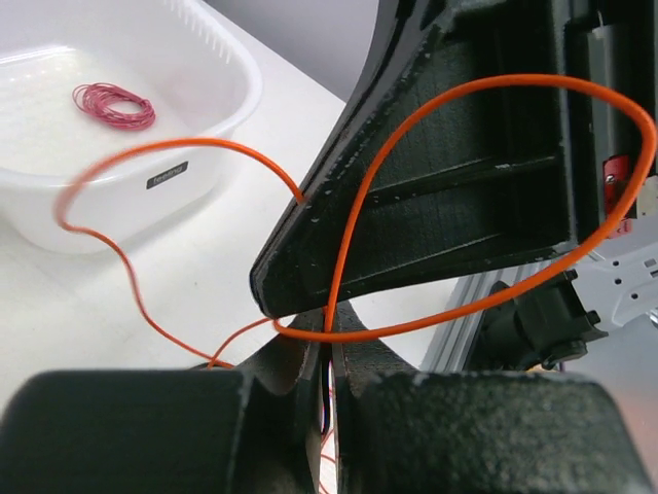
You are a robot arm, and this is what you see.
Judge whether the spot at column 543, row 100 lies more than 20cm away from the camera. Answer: nope
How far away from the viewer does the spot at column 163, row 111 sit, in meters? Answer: 0.53m
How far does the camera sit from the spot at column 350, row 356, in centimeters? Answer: 9cm
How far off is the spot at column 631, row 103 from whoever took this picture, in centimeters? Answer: 9cm
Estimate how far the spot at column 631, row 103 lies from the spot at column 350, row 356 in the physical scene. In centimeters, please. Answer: 8cm
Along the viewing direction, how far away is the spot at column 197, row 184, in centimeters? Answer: 44cm
